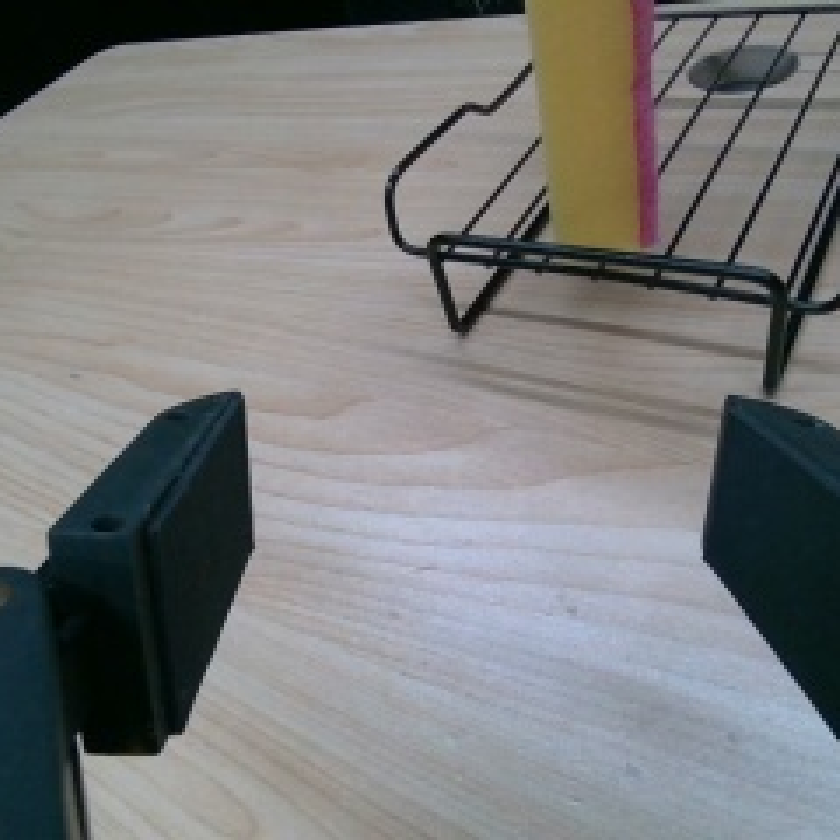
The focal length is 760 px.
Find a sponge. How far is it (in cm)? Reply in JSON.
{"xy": [593, 194], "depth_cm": 21.4}
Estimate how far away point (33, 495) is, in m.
0.279
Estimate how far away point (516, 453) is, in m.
0.234
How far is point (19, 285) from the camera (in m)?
0.398
